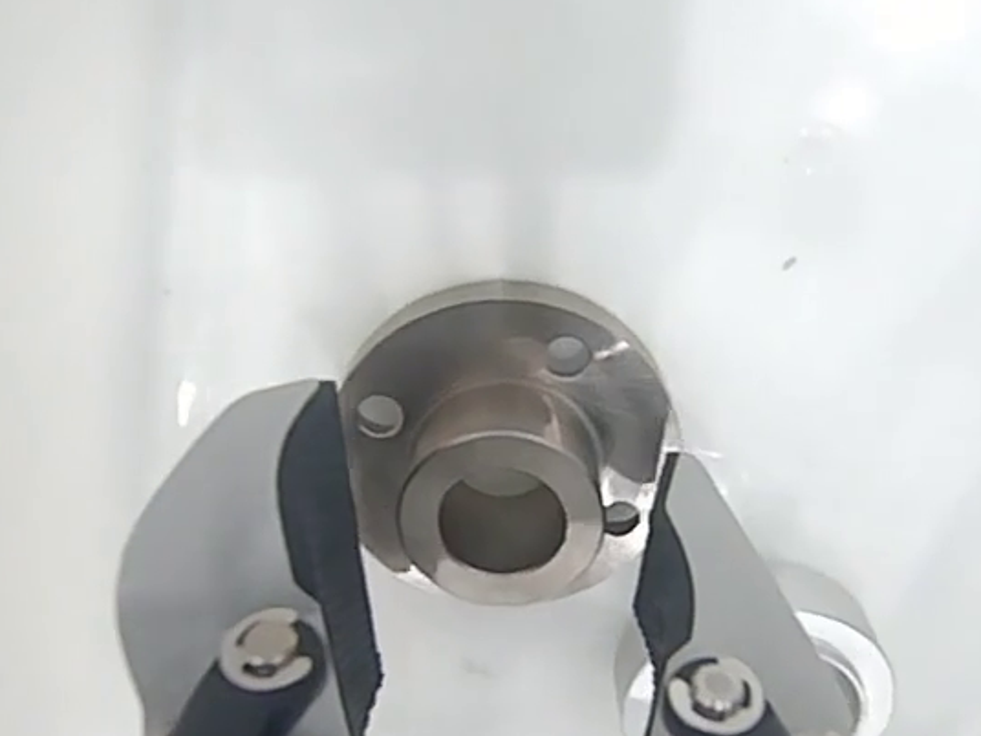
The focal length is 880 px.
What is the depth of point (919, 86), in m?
0.12
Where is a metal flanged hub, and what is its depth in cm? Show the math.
Pixel: (496, 454)
Endpoints: (433, 584), (560, 290)
Apparent size = √((560 − 433)² + (584 − 290)²) = 320 px
Physical size ≈ 4.8 cm
Distance = focal length × physical size ÷ apparent size = 880 × 4.8 ÷ 320 = 13.2 cm
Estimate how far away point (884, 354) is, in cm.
13.6
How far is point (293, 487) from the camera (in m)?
0.11
